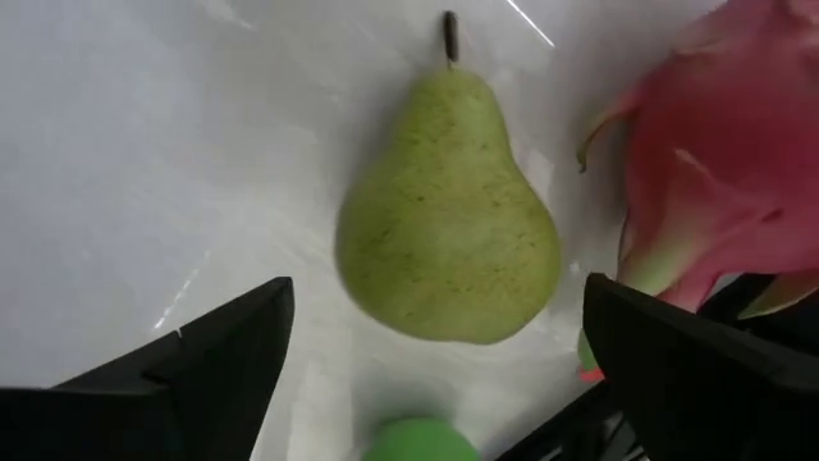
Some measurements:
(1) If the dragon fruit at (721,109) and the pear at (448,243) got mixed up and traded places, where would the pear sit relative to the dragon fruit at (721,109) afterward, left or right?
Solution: Right
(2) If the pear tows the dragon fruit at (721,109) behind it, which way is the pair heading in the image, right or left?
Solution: Left
